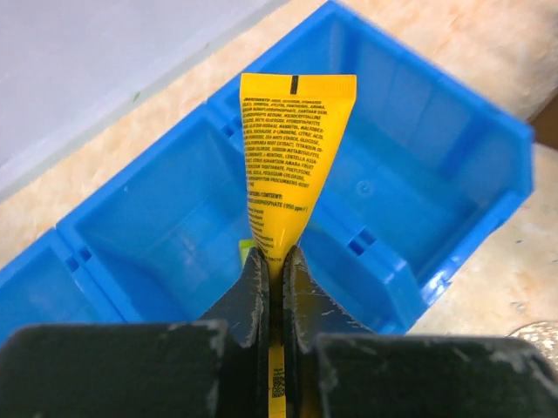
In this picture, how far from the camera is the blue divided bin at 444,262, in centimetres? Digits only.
30.3

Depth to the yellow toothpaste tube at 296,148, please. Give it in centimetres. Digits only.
12.9

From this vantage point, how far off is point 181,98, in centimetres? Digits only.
45.4

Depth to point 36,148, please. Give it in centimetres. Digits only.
44.9

